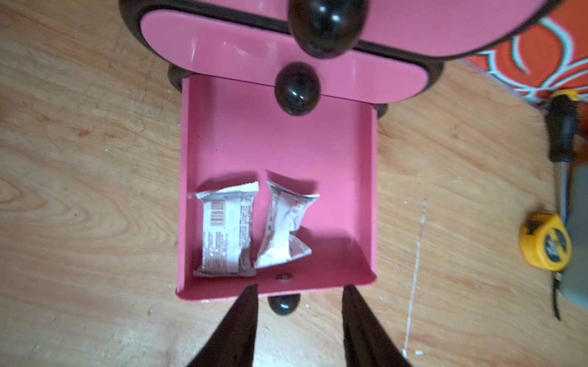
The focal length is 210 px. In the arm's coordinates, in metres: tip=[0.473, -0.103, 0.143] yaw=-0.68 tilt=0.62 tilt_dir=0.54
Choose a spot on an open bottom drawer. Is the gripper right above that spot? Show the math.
Open bottom drawer: at (373, 190)
Where the gripper would land: (273, 251)
Offset right in the picture ≈ 0.096 m
Offset up in the picture ≈ 0.050 m
Picture right, in the arm's axes = (cos(yaw), sin(yaw)) = (cos(-0.68), sin(-0.68)) = (0.778, -0.629)
Picture up, in the arm's axes = (-sin(yaw), cos(yaw)) = (0.629, 0.778)
Move = offset right × picture right + offset up × picture up = 0.096 × (0.778, -0.629) + 0.050 × (0.629, 0.778) = (0.106, -0.021) m
New position = tip + move = (0.473, -0.103) + (0.106, -0.021) = (0.579, -0.124) m
Distance to move = √(0.106² + (-0.021)²) = 0.108 m
Lined up (within 0.02 m)? 0.108 ≥ 0.02, so no
